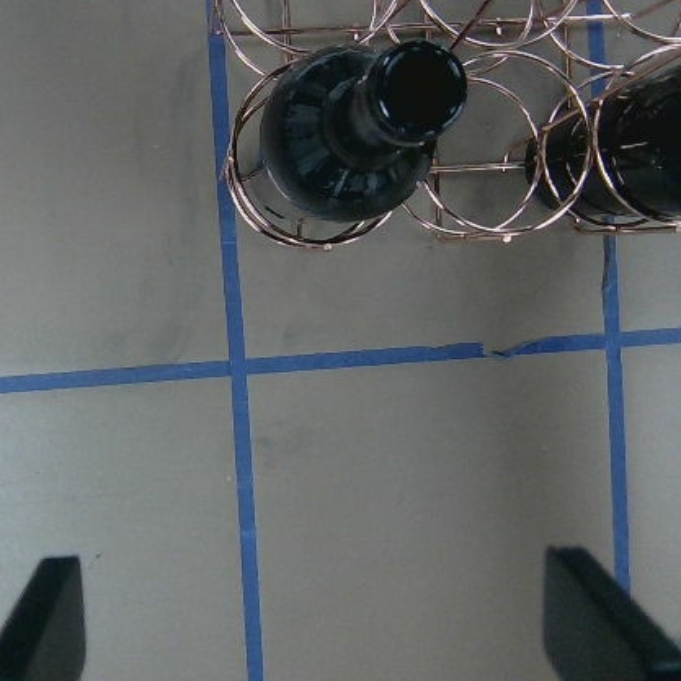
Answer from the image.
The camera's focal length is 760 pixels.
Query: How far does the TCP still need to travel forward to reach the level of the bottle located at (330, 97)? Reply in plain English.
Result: The axial distance from the jaws to the bottle located at (330, 97) is 12.9 cm.
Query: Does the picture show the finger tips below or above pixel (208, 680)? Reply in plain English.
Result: In the picture, the finger tips are above pixel (208, 680).
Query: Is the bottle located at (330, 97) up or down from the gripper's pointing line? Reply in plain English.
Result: To aim directly at the bottle located at (330, 97), the end effector must shift, in its own frame, up.
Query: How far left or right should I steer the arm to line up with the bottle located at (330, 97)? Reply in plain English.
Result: For the fingers to line up with the bottle located at (330, 97), the hand should shift 1.7 cm to the right.
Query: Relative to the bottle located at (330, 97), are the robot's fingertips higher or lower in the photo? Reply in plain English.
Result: The robot's fingertips are lower in the photo.
